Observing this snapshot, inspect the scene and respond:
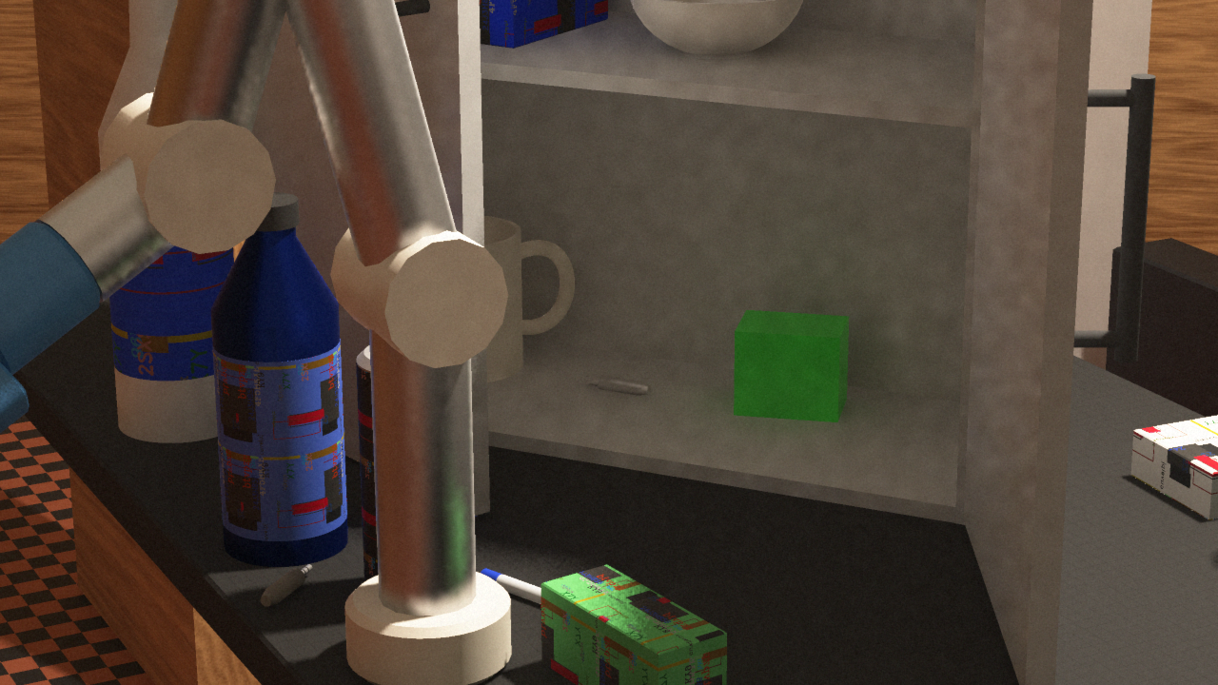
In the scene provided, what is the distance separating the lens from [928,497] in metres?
1.444

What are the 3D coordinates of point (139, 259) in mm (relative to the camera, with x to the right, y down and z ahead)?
(-211, -37, 1154)

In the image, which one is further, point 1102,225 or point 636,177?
point 1102,225

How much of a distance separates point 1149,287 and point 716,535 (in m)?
1.995

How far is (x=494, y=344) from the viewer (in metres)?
1.625

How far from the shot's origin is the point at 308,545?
4.526 feet

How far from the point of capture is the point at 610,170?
1.648 m

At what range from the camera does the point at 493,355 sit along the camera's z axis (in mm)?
1627

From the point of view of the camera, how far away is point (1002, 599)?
1287 mm

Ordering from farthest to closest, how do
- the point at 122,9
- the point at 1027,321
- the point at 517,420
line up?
the point at 122,9, the point at 517,420, the point at 1027,321

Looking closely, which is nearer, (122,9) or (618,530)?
(618,530)

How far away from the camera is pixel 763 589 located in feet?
4.425

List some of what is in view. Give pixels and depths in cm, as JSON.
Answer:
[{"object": "box", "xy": [625, 634], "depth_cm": 119.6}, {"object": "block", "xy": [791, 365], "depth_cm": 155.3}]

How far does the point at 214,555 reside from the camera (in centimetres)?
139.5

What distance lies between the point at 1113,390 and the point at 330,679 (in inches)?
24.23

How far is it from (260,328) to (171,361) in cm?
22.1

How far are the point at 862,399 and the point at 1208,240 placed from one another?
8.034ft

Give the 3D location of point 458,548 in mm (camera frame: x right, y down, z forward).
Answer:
(-72, 99, 1232)
